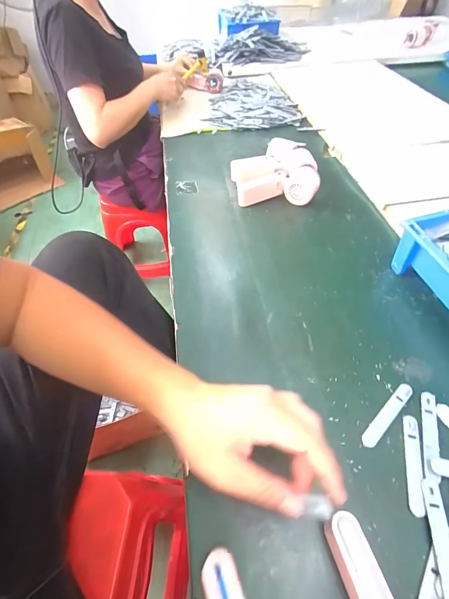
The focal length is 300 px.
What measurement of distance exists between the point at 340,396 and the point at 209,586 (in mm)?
225

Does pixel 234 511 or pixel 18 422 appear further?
pixel 18 422

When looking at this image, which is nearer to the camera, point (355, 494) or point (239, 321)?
point (355, 494)

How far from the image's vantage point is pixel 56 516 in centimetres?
38.2

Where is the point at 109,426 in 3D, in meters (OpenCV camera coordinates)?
(-0.313, 0.347, 0.829)

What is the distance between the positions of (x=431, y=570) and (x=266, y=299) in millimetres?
328

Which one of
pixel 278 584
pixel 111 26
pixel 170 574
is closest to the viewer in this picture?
pixel 278 584

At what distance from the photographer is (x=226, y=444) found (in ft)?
0.786

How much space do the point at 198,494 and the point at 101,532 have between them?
277mm

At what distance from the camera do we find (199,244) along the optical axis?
1.777 ft

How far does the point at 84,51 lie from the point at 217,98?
39.7 cm

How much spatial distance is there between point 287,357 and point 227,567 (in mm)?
224

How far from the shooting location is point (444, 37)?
109.7 cm

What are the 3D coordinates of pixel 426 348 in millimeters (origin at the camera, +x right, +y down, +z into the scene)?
(268, 65, 402)

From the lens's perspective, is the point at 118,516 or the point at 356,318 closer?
the point at 356,318

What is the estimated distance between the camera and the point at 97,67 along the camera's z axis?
89.8cm

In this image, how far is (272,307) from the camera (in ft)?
1.477

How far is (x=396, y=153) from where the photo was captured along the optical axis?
1.016 m

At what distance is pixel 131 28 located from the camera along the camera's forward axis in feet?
4.743

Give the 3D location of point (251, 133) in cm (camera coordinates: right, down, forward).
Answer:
(7.3, -45.4, 82.9)

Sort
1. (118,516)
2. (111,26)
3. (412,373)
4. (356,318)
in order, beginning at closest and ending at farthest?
(412,373) < (356,318) < (118,516) < (111,26)

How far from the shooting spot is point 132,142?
0.969 m

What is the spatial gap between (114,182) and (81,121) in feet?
0.693
